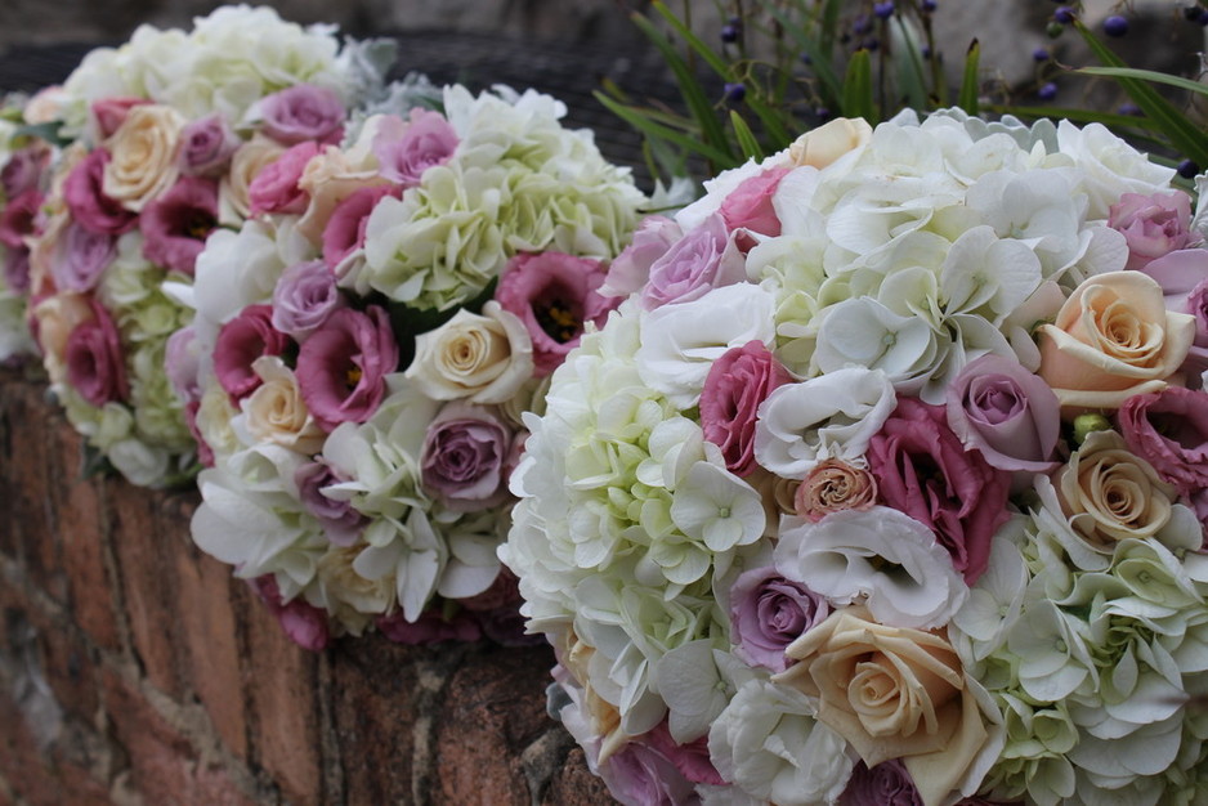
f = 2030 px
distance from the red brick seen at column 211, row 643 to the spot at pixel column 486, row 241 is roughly 347 mm
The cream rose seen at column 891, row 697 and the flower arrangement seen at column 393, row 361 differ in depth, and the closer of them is the cream rose.
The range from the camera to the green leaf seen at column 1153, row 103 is 782 mm.
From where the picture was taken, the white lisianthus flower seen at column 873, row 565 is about 640 mm away.
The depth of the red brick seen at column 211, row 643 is 1112 mm.
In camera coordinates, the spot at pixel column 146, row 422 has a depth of 1108 mm.
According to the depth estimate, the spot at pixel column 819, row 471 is 641 mm from the camera.
